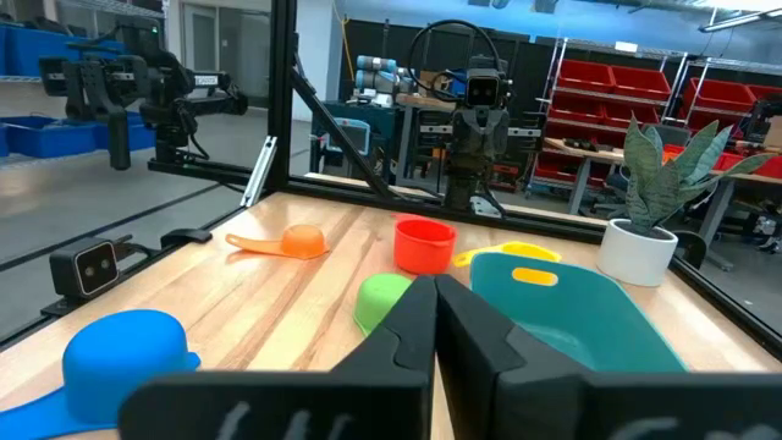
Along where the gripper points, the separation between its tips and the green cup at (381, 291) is 9.5 inches.
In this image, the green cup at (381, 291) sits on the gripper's left.
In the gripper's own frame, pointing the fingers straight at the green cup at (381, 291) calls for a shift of 0.9 inches left and 5.6 inches down.
